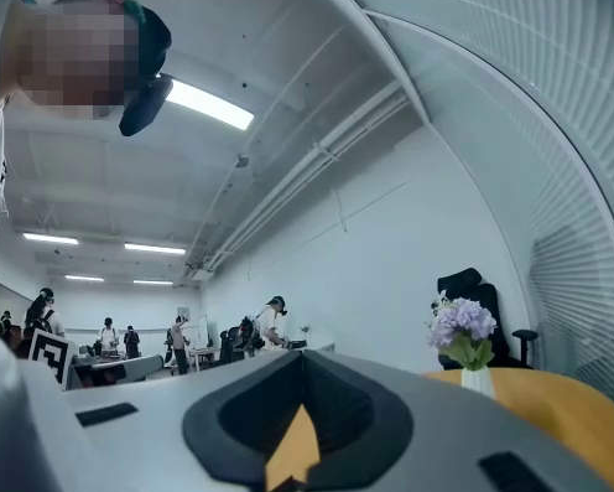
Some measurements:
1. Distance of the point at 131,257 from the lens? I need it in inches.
The depth is 157.2 inches.
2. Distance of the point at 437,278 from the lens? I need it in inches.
The depth is 53.7 inches.
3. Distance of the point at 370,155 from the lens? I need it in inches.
The depth is 79.8 inches.
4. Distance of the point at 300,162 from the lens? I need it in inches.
The depth is 78.7 inches.
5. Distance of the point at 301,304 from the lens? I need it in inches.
The depth is 98.8 inches.
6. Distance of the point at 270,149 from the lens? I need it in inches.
The depth is 109.9 inches.
